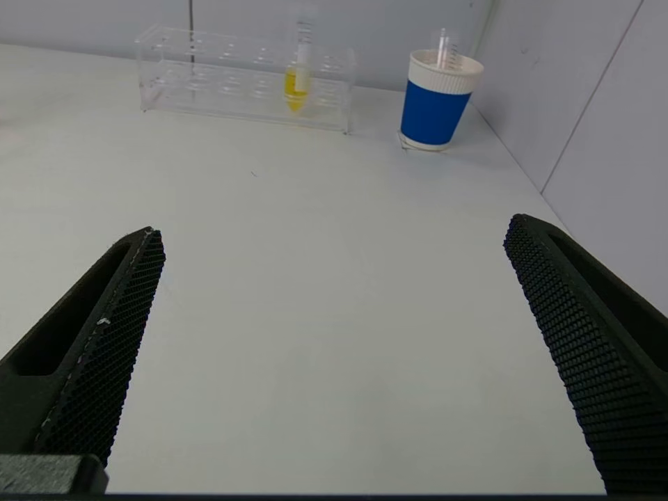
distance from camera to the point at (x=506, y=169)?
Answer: It's 516 millimeters away.
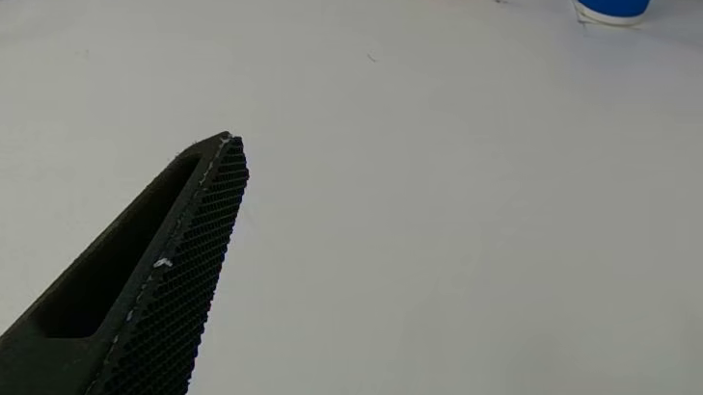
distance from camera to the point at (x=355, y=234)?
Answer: It's 299 millimeters away.
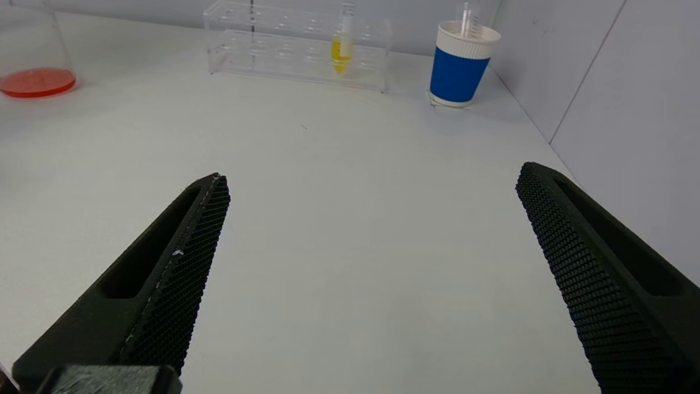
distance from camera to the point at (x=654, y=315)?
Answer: It's 69 millimeters away.
